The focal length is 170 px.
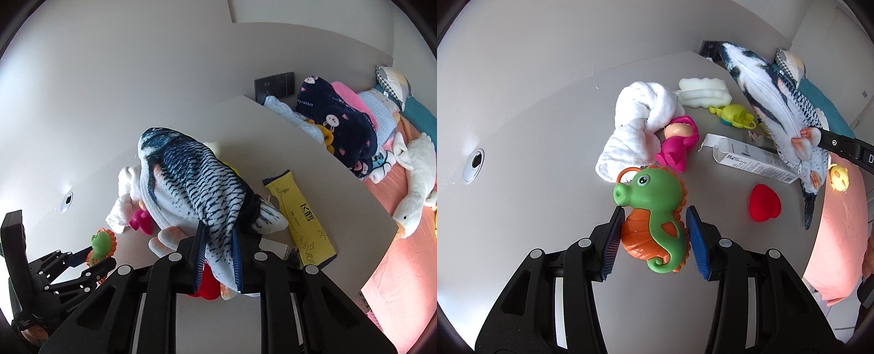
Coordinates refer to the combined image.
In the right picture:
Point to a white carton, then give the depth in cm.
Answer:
[751, 159], 18.3 cm

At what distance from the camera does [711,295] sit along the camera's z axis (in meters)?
0.13

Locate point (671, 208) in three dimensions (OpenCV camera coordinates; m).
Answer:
(0.010, 0.023, 0.109)

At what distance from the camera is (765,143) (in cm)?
21.0

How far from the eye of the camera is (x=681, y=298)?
127mm

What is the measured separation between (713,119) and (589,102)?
0.642 ft

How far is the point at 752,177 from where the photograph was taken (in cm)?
20.4

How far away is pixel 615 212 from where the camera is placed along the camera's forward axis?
4.09 inches

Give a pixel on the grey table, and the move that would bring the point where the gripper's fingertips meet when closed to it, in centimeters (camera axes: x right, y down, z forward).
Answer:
[546,136], offset (-15.0, -8.5, 6.1)

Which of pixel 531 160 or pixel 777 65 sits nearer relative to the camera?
pixel 531 160

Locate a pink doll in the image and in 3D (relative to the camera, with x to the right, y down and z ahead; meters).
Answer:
(680, 142), at (0.025, -0.032, 0.171)

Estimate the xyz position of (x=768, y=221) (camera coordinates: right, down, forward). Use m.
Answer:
(0.144, 0.062, 0.176)

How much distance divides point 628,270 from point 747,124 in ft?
0.82

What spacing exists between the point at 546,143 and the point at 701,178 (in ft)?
0.66

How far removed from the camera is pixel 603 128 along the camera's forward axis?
209mm

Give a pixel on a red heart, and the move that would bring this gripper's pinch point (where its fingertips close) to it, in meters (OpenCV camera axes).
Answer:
(765,203), offset (0.124, 0.000, 0.030)

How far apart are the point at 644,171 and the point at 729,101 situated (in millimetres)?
192

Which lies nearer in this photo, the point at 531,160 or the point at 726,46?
the point at 726,46

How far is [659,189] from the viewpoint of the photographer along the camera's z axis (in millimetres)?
108

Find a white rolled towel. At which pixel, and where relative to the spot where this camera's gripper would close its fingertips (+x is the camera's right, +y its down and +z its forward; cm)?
(642, 120), offset (-1.5, -9.3, 4.8)

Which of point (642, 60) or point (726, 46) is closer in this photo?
point (726, 46)

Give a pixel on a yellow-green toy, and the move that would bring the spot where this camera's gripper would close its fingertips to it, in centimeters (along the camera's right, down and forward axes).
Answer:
(733, 115), offset (11.2, -11.7, 8.6)

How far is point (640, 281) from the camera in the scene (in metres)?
0.13
